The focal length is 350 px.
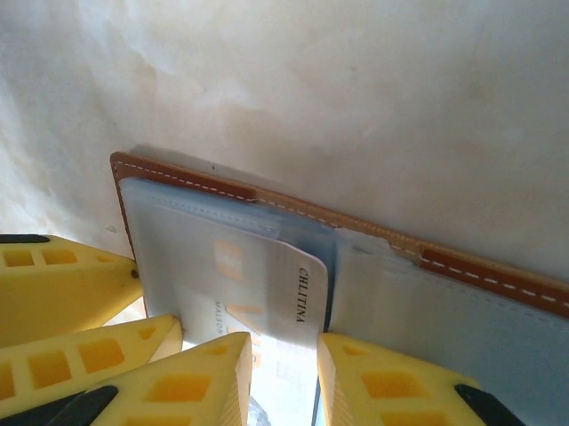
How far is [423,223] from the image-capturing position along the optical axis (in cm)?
7.2

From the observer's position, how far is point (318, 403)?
0.335ft

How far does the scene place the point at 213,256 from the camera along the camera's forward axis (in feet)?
0.317

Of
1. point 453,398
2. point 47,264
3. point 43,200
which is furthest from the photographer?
point 43,200

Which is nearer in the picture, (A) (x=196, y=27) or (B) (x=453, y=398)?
(B) (x=453, y=398)

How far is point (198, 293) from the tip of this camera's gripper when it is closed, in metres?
0.032

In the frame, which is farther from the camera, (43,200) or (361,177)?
(43,200)

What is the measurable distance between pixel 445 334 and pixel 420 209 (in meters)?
0.028

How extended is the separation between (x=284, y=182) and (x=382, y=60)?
36 millimetres

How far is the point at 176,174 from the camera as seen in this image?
0.104 meters

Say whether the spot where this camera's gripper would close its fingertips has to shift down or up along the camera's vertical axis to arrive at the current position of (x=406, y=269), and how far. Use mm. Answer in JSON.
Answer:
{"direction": "up", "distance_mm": 24}

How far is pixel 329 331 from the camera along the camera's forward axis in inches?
3.51

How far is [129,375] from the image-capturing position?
0.067 m

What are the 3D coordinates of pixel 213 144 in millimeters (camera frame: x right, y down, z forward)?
(-19, -20, 94)

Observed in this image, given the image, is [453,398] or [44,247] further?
[44,247]

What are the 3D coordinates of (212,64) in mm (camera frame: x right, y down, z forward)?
(-17, -37, 84)

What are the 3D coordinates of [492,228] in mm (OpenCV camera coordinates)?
(39, 2, 65)

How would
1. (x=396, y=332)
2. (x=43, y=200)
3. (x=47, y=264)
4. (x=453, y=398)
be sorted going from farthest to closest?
(x=43, y=200) → (x=47, y=264) → (x=396, y=332) → (x=453, y=398)

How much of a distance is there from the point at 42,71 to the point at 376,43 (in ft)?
0.408

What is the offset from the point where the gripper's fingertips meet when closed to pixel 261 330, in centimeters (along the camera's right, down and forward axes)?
(-0.7, -0.3, 0.6)

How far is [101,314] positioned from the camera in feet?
0.435

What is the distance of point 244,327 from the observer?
10.2 centimetres

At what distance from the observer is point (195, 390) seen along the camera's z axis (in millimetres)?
72

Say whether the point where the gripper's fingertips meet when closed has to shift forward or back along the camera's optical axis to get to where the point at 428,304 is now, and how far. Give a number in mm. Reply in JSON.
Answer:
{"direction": "back", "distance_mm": 18}

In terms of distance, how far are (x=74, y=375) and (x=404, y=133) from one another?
0.092 meters

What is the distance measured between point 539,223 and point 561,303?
16mm
